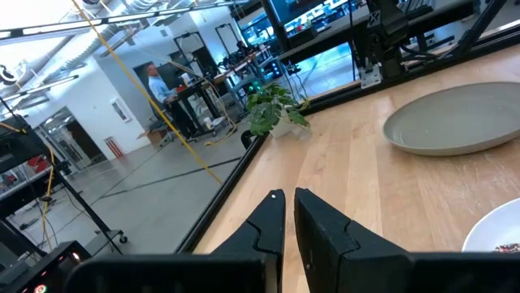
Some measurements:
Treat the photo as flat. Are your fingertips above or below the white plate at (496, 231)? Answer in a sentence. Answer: The fingertips appear above the white plate at (496, 231) in the photo.
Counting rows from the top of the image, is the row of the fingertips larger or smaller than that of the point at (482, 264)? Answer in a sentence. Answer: The row number is smaller for the fingertips.
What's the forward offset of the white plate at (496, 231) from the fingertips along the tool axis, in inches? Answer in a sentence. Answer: The white plate at (496, 231) lies ahead of the gripper tips, along the gripper axis, by 3.6 inches.
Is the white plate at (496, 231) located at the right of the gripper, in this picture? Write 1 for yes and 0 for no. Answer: 1
